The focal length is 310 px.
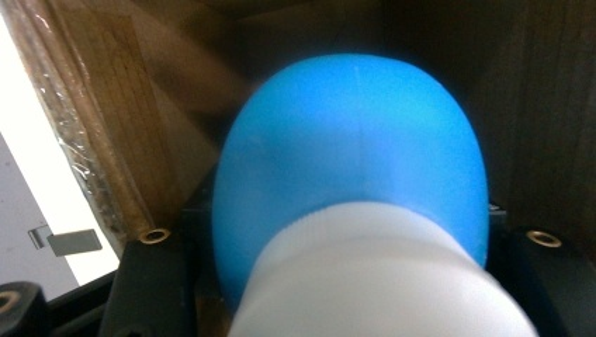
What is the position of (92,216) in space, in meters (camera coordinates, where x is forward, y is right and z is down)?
(0.258, -0.176, 0.041)

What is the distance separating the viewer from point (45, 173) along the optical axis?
0.246m

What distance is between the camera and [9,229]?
0.294m

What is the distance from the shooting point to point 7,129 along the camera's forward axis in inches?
9.21

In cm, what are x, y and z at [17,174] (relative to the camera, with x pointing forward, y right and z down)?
(27.2, -25.2, 0.5)

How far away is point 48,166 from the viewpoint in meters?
0.243

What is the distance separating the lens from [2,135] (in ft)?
0.775

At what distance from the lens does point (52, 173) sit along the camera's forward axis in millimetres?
245

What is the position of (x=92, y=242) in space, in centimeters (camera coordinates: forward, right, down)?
(26.6, -18.1, 6.5)

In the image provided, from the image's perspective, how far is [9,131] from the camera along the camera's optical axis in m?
0.234

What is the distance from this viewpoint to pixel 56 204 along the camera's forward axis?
25.6cm

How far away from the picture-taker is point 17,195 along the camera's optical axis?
0.921ft
